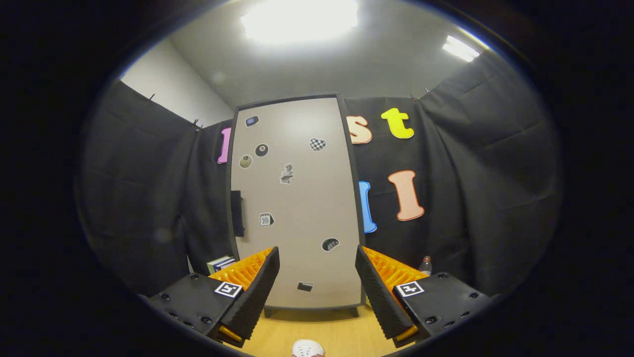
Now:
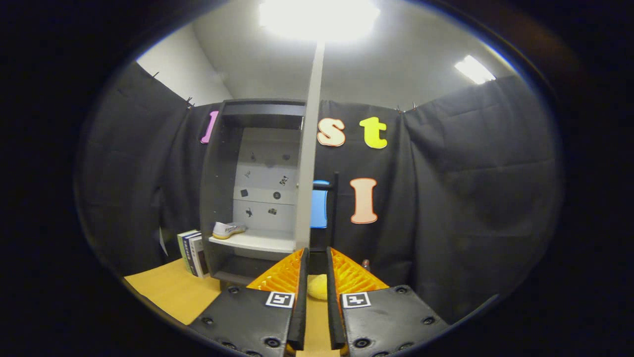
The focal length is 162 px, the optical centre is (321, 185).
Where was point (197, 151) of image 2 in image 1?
[216, 173]
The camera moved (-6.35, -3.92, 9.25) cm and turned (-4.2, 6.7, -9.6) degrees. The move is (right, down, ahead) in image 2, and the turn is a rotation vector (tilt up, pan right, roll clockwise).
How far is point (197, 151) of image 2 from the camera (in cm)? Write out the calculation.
In image 1: (216, 173)
Lens distortion: too large to triangulate
Depth ≈ 78.8 cm
